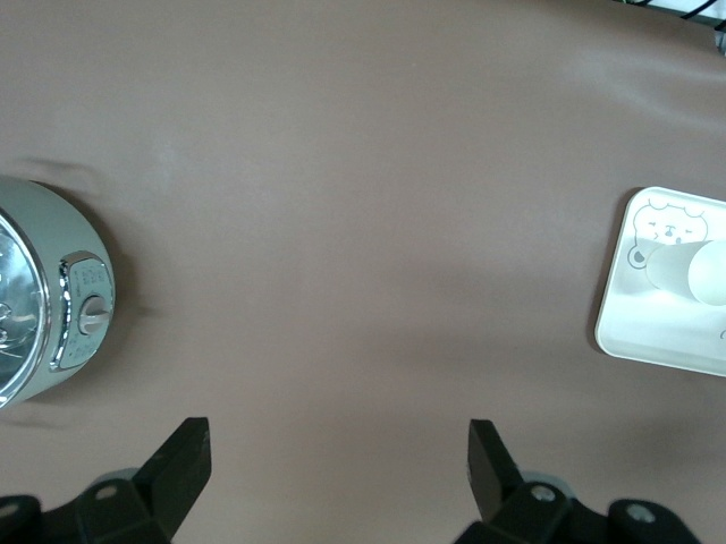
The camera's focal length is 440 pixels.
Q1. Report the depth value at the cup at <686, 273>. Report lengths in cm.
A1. I'd say 48.3cm.

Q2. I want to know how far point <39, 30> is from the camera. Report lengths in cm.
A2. Depth: 49.2cm.

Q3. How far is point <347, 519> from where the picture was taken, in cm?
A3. The camera is 57.9cm from point <347, 519>.

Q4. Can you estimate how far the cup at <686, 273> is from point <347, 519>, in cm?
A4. 50.9cm or so.

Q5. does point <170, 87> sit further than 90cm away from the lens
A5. No

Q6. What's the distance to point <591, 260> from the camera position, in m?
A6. 0.563m, roughly.

